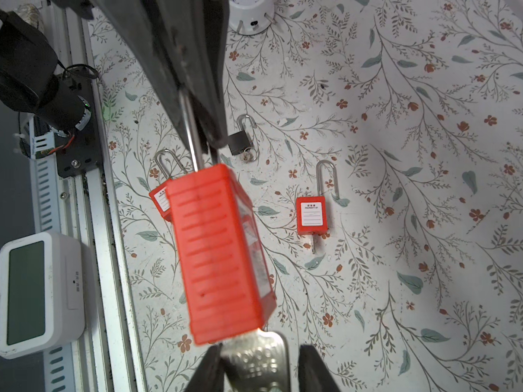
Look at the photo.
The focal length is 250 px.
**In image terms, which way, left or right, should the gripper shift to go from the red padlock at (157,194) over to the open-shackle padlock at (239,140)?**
Right

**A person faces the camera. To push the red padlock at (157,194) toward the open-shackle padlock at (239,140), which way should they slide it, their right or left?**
Left

